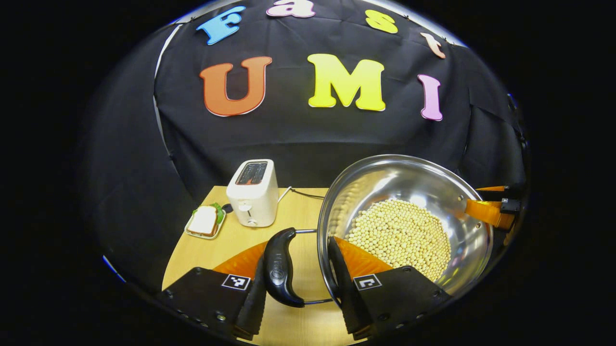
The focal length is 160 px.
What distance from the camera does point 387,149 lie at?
665 mm

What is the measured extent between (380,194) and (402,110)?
23.82 inches

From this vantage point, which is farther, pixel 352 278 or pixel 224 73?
pixel 224 73

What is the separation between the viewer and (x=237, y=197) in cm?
38.2

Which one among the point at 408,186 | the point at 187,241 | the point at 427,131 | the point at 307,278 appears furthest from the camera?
the point at 427,131

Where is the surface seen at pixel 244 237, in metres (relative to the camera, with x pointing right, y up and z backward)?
(-0.196, -0.218, -0.418)

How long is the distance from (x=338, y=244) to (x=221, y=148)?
0.685 metres

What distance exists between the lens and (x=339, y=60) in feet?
1.483

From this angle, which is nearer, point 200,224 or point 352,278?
point 352,278

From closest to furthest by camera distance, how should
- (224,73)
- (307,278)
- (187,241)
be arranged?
(307,278), (187,241), (224,73)

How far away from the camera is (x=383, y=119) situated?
23.60 inches

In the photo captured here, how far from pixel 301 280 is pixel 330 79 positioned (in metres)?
0.779

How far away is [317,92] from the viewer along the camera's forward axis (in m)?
0.540

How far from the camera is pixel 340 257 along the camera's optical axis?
0.333 ft

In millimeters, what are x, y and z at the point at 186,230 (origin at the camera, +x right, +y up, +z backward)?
(-411, -214, -372)

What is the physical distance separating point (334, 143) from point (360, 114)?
0.645 ft

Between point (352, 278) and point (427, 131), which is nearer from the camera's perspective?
point (352, 278)

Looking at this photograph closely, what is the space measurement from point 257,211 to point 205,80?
2.092ft

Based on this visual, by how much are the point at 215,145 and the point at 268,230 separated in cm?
48.8

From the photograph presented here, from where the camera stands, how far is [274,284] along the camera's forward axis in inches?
3.00

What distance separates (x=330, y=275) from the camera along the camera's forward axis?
3.58 inches

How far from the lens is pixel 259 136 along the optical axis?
2.036ft

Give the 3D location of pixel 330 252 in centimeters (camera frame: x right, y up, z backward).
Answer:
(2.1, -7.5, -11.7)
